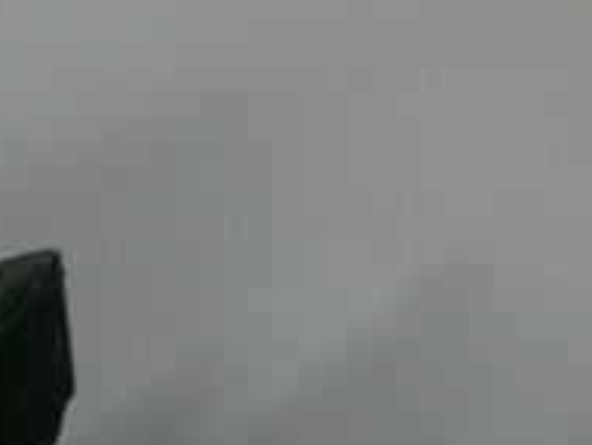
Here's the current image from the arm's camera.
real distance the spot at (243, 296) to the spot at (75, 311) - 0.035 m
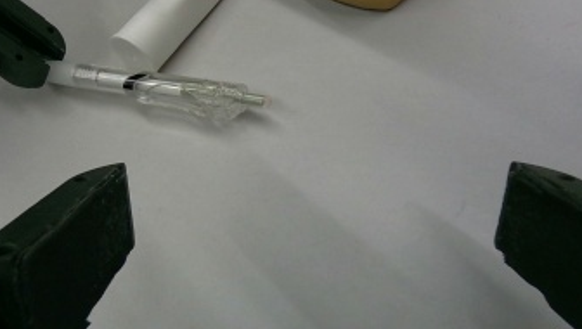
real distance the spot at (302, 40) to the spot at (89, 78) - 0.101 m
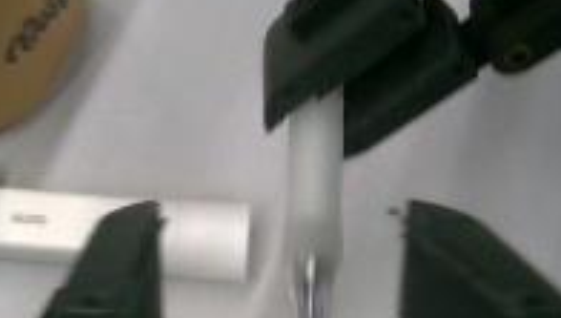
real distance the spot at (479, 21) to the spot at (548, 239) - 0.102 m
